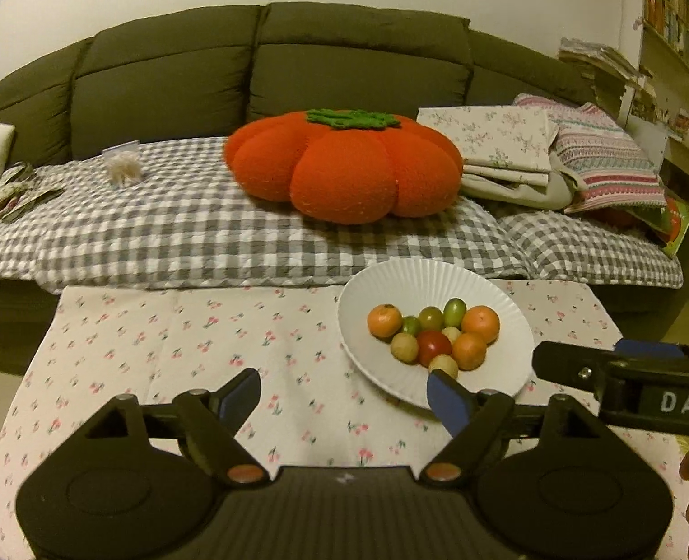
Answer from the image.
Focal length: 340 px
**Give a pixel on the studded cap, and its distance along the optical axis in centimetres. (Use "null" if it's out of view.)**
null

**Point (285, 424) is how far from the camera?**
26.3cm

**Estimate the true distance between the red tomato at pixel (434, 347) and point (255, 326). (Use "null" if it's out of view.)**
18.6cm

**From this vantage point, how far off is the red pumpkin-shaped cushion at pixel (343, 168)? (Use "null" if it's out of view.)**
37.4cm

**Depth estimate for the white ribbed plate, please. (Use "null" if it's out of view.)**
39.8cm

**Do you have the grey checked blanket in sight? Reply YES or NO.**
YES

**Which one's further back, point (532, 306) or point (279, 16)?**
point (279, 16)

